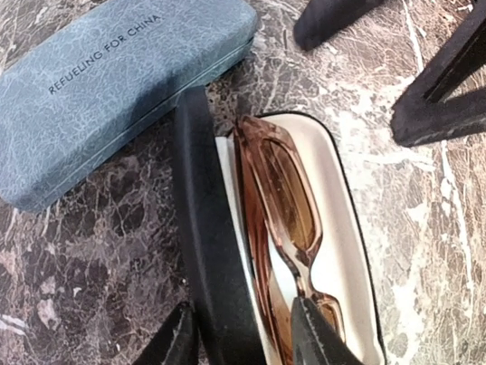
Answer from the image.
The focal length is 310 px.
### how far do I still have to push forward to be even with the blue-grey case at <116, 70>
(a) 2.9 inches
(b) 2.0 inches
a

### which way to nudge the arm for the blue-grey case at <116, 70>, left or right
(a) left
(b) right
a

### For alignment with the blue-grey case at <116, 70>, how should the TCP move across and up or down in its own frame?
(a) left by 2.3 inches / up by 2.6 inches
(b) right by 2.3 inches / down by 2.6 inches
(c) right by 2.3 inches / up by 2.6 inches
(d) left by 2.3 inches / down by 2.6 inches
a

